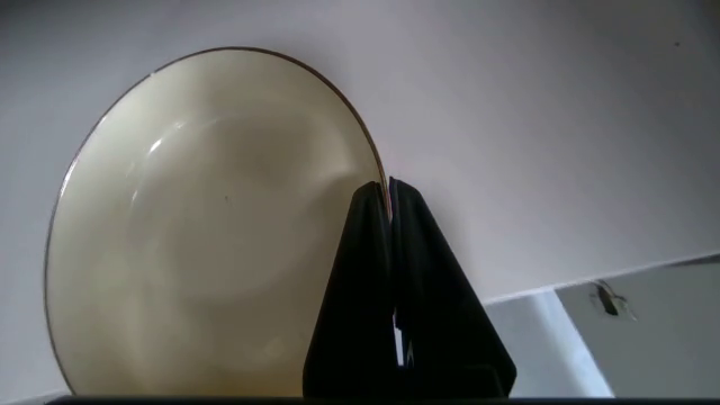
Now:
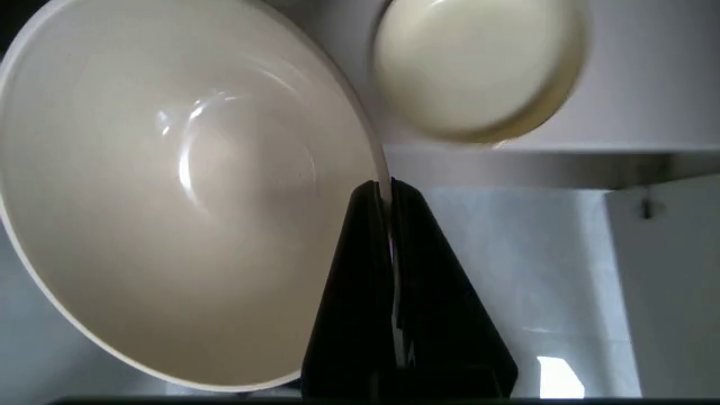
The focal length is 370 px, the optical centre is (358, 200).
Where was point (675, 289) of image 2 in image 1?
out of view
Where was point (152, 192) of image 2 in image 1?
out of view
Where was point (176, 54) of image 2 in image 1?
out of view
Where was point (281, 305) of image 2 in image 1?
out of view
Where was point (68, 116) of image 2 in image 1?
out of view
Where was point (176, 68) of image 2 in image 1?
out of view
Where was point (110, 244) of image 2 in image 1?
out of view
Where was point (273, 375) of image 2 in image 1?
out of view
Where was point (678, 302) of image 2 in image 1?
out of view
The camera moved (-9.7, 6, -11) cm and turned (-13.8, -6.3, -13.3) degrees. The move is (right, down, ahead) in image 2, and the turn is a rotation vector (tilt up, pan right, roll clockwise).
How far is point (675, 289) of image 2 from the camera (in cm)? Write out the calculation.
In image 1: out of view, so can't triangulate
Depth by eye: about 35.9 cm
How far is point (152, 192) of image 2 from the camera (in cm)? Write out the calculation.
In image 1: out of view, so can't triangulate
Depth by eye: about 18.2 cm
